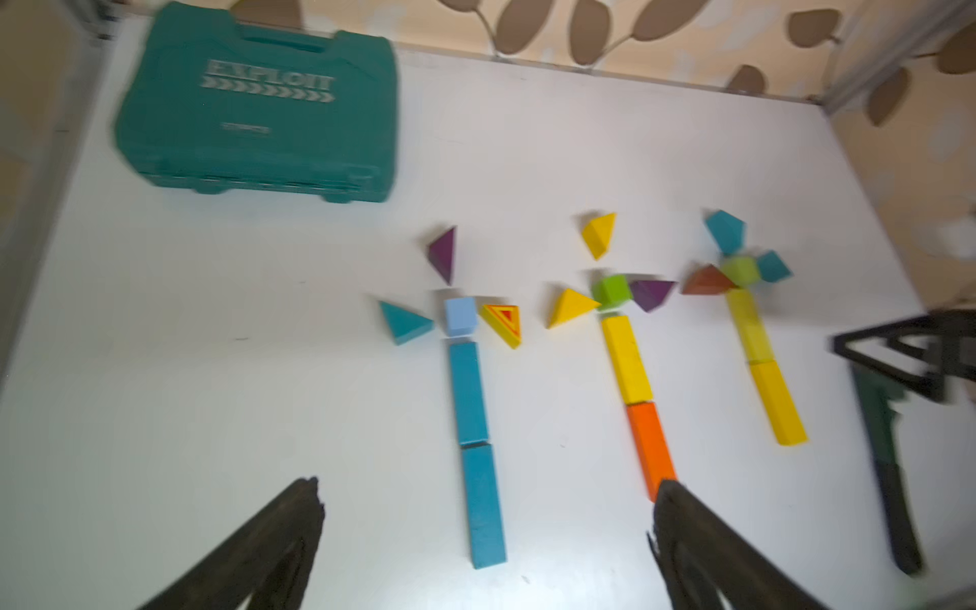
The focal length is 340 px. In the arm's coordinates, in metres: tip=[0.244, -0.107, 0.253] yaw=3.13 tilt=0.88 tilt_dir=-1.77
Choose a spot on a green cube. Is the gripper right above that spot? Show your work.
Green cube: pixel (611, 291)
Going straight down, the gripper lands at: (429, 468)
Gap right in the image ~ 0.190 m
Gap up in the image ~ 0.169 m
Image right, in the arm's axes = (cos(yaw), sin(yaw)) = (cos(3.13), sin(3.13)) = (-1.000, 0.012)
Image up, in the arm's axes = (-sin(yaw), cos(yaw)) = (-0.012, -1.000)
Move = gap right * image right + gap up * image up = 0.190 * (-1.000, 0.012) + 0.169 * (-0.012, -1.000) = (-0.192, -0.167) m
New position = tip + move = (0.244, -0.107) + (-0.192, -0.167) = (0.052, -0.274) m
Length of the move = sqrt((-0.192)**2 + (-0.167)**2) = 0.254 m
Lined up (within 0.02 m)? 0.254 >= 0.02, so no
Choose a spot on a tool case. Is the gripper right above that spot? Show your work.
Tool case: pixel (266, 109)
Going straight down, the gripper lands at: (429, 468)
Gap right in the image ~ -0.185 m
Gap up in the image ~ 0.310 m
Image right, in the arm's axes = (cos(yaw), sin(yaw)) = (cos(3.13), sin(3.13)) = (-1.000, 0.012)
Image up, in the arm's axes = (-sin(yaw), cos(yaw)) = (-0.012, -1.000)
Move = gap right * image right + gap up * image up = -0.185 * (-1.000, 0.012) + 0.310 * (-0.012, -1.000) = (0.181, -0.312) m
New position = tip + move = (0.244, -0.107) + (0.181, -0.312) = (0.425, -0.419) m
Length of the move = sqrt(0.181**2 + (-0.312)**2) = 0.361 m
Lined up (within 0.02 m)? 0.361 >= 0.02, so no
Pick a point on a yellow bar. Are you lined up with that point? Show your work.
Yellow bar: pixel (621, 344)
Going straight down, the gripper lands at: (429, 468)
Gap right in the image ~ 0.205 m
Gap up in the image ~ 0.117 m
Image right, in the arm's axes = (cos(yaw), sin(yaw)) = (cos(3.13), sin(3.13)) = (-1.000, 0.012)
Image up, in the arm's axes = (-sin(yaw), cos(yaw)) = (-0.012, -1.000)
Move = gap right * image right + gap up * image up = 0.205 * (-1.000, 0.012) + 0.117 * (-0.012, -1.000) = (-0.206, -0.115) m
New position = tip + move = (0.244, -0.107) + (-0.206, -0.115) = (0.038, -0.222) m
Length of the move = sqrt((-0.206)**2 + (-0.115)**2) = 0.236 m
Lined up (within 0.02 m)? 0.236 >= 0.02, so no
